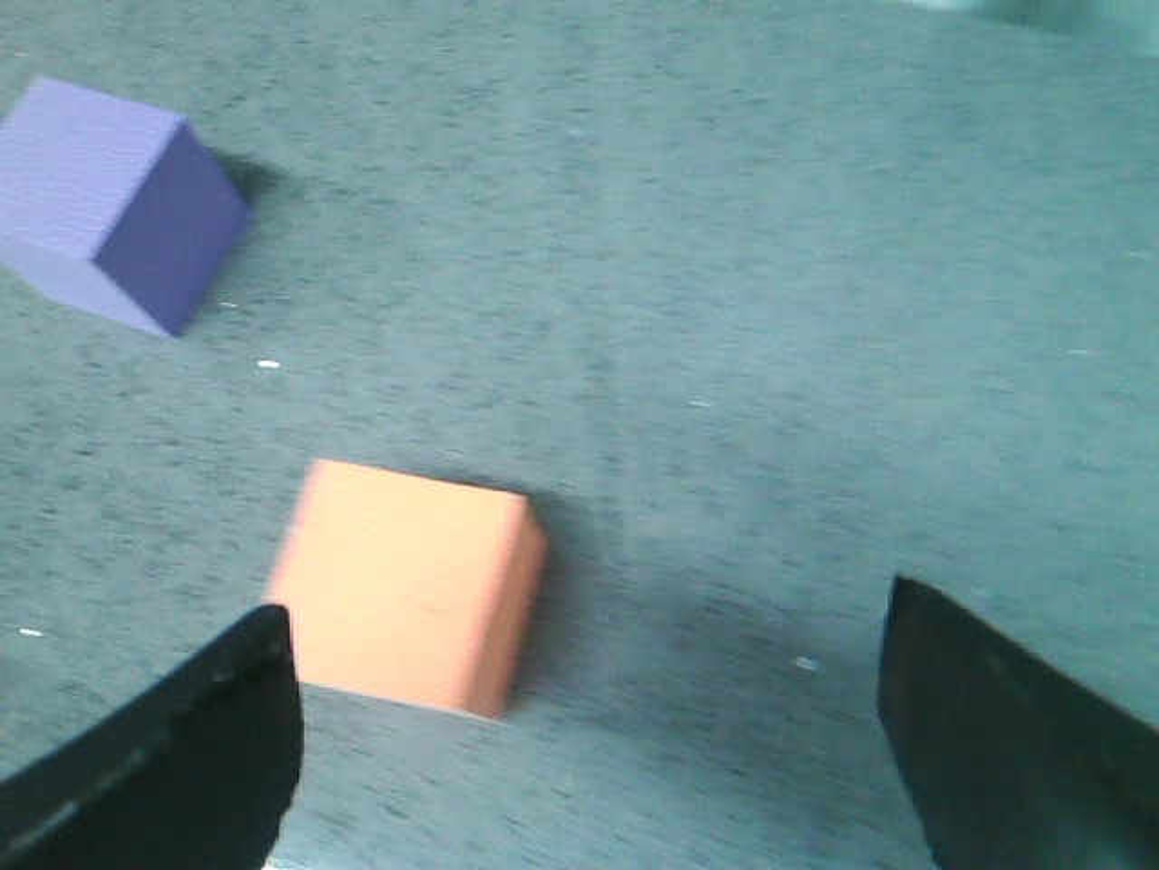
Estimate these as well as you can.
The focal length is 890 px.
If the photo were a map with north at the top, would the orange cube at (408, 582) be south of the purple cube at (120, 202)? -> Yes
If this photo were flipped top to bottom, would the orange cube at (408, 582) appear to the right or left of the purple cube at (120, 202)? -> Right
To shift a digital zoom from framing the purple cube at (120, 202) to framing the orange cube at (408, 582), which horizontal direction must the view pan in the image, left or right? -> Right
